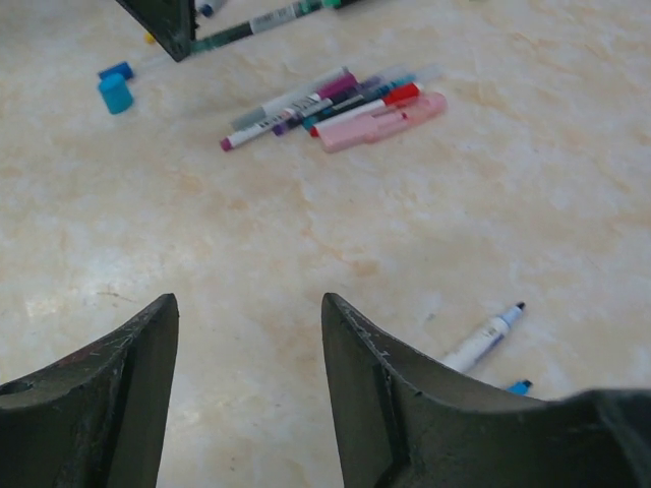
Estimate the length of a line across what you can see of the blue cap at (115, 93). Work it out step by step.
Physical span: about 3.2 cm
Edges: (108, 76), (123, 110)
Span in pixels = sqrt((123 - 108)^2 + (110 - 76)^2) = 37 px
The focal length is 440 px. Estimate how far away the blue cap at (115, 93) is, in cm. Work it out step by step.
Depth = focal length * physical span / span in pixels = 440 * 3.2 / 37 = 38.1 cm
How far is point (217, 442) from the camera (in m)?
0.281
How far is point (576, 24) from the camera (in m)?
0.433
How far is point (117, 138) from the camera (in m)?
0.403
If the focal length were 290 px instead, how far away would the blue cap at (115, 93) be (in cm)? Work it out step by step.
Depth = focal length * physical span / span in pixels = 290 * 3.2 / 37 = 25.1 cm
